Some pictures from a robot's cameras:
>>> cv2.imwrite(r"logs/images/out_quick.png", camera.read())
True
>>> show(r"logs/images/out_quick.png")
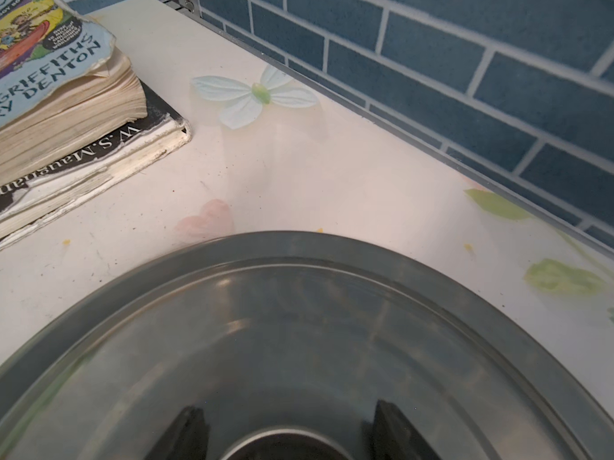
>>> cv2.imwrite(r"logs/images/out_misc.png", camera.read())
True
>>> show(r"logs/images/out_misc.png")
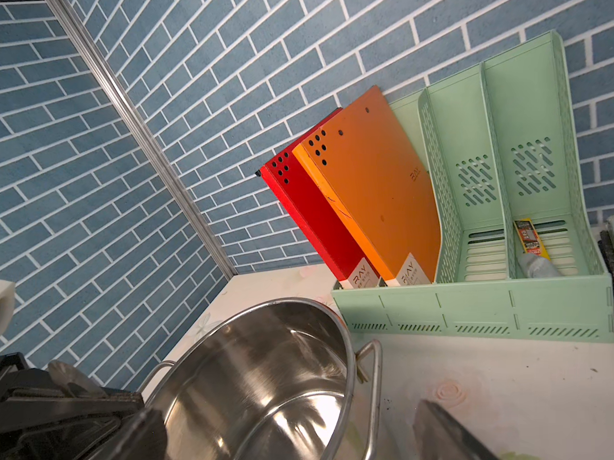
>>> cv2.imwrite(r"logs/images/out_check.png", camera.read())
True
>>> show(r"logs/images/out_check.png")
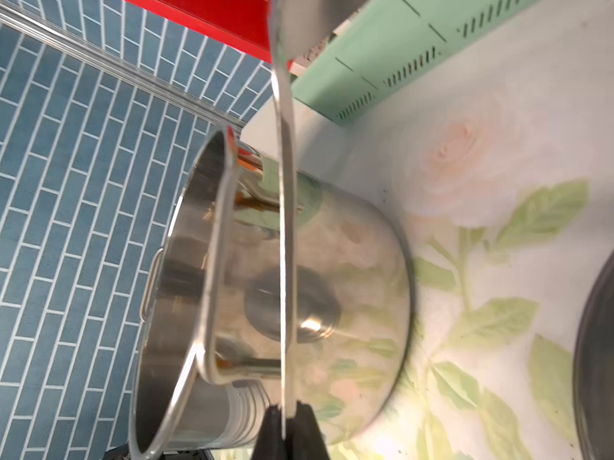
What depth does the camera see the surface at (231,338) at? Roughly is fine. 15 centimetres.
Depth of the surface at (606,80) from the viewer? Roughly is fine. 20 centimetres.
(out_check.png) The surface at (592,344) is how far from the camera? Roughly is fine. 16 centimetres.
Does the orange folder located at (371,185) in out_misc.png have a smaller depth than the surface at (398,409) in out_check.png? Nope.
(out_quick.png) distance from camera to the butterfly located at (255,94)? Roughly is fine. 26 centimetres.
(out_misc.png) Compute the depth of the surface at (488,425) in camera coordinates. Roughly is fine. 34 centimetres.
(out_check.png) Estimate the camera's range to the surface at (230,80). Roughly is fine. 77 centimetres.
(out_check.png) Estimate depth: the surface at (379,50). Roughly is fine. 32 centimetres.
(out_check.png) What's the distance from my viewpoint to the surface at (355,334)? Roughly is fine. 21 centimetres.
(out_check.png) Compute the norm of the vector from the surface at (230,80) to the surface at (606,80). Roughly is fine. 73 centimetres.
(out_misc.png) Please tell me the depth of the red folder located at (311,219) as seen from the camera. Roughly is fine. 45 centimetres.
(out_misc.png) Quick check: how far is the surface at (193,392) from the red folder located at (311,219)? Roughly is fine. 27 centimetres.
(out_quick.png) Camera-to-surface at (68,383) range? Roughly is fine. 12 centimetres.
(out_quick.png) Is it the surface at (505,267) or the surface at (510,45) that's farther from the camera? The surface at (510,45).
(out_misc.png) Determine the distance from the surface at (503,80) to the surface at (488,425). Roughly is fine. 44 centimetres.
